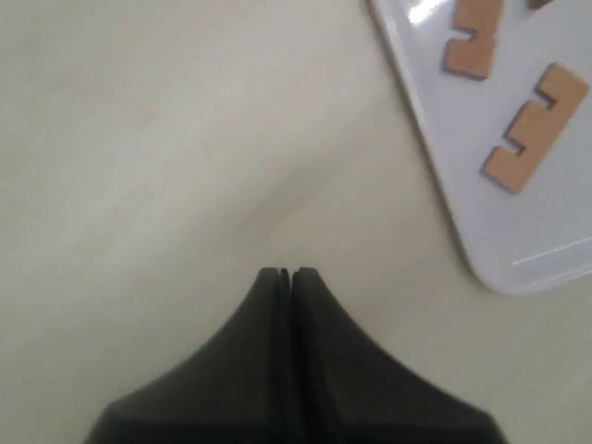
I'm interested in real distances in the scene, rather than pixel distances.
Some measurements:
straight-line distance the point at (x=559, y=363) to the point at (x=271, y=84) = 24 centimetres.
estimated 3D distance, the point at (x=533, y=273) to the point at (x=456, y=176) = 7 centimetres.
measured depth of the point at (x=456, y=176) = 26 centimetres.
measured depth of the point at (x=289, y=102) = 26 centimetres.
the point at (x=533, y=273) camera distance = 27 centimetres.
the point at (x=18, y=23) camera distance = 25 centimetres.
